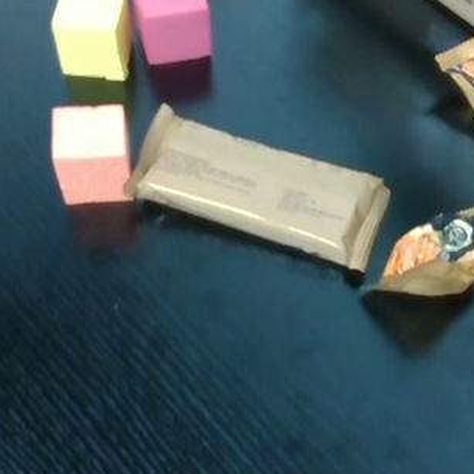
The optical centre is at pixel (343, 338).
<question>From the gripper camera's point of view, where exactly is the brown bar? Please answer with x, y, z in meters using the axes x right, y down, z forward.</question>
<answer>[-0.043, -0.079, 0.497]</answer>
